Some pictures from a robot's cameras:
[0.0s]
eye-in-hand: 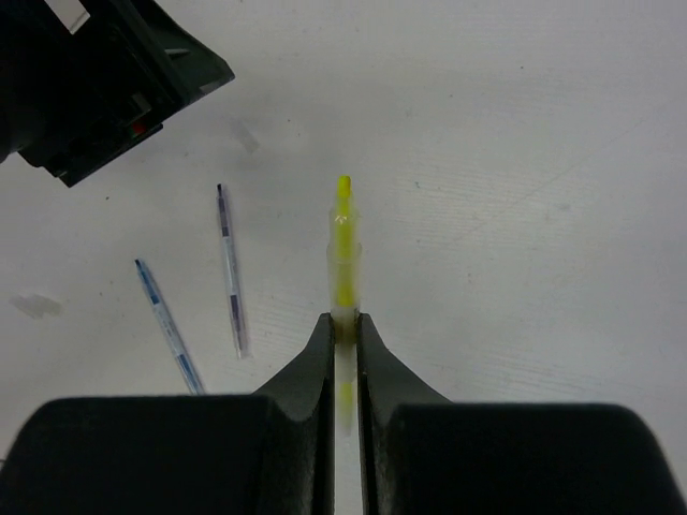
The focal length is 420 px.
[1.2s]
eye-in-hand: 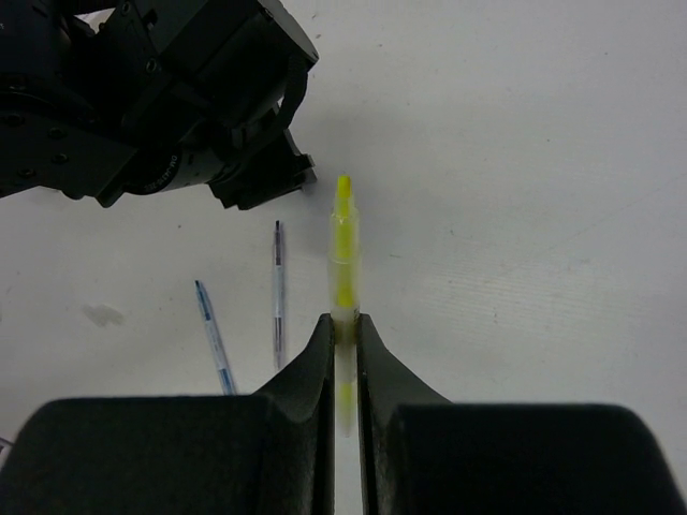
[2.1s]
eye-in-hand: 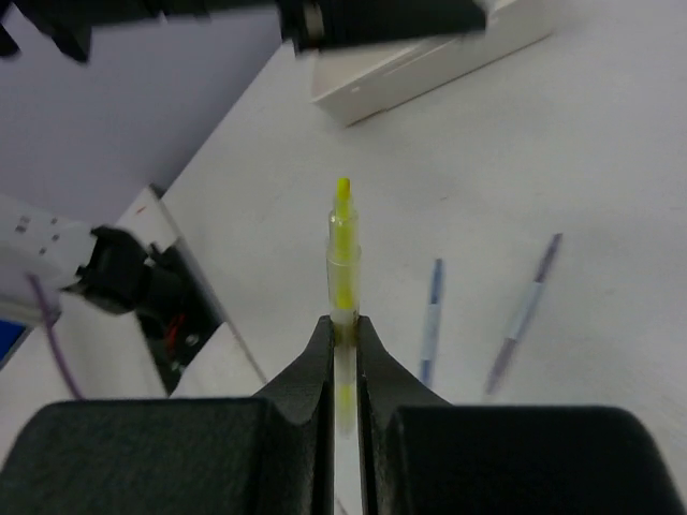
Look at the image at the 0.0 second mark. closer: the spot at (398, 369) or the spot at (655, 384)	the spot at (398, 369)
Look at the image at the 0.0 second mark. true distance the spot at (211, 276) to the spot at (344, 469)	189 mm
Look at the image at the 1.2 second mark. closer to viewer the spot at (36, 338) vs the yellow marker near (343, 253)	the yellow marker near (343, 253)
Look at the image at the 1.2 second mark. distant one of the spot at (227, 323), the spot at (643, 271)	the spot at (227, 323)
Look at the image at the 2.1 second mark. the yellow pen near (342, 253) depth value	115 mm
